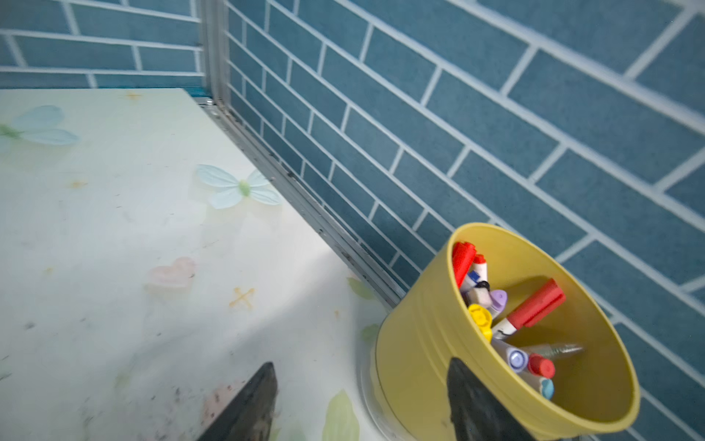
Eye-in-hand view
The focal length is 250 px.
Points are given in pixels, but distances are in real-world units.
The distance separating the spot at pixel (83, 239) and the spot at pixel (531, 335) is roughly 41 cm.
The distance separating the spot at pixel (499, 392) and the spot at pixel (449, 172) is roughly 21 cm.
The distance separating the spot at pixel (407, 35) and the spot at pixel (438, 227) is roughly 20 cm.
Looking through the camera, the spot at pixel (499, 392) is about 11 cm away.
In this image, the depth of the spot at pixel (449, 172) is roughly 27 cm.
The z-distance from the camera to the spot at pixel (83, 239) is 24 cm.
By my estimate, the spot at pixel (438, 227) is 31 cm from the camera.
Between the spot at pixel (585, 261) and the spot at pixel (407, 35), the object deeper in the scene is the spot at pixel (407, 35).
